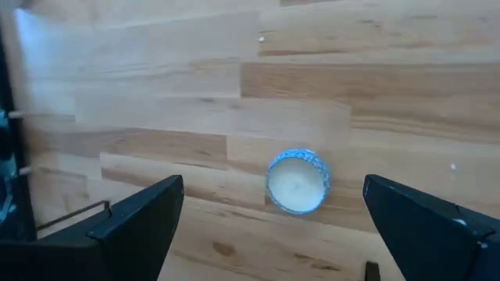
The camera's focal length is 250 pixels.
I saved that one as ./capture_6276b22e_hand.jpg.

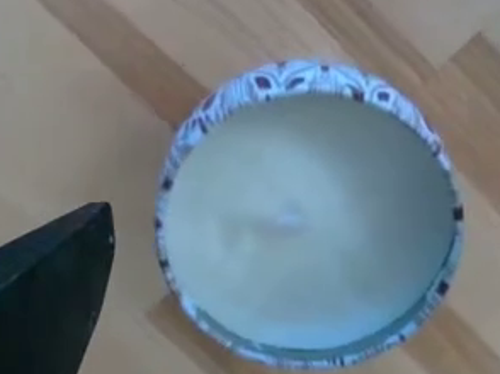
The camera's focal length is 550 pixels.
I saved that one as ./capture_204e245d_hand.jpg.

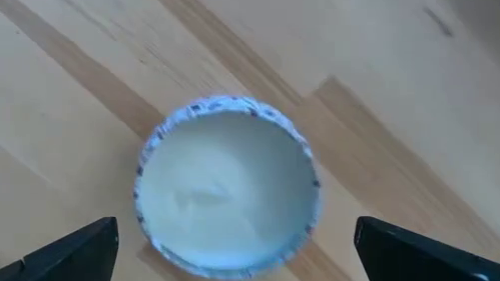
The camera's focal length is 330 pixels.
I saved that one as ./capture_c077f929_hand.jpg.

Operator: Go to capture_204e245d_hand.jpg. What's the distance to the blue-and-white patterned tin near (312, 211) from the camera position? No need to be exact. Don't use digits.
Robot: four inches
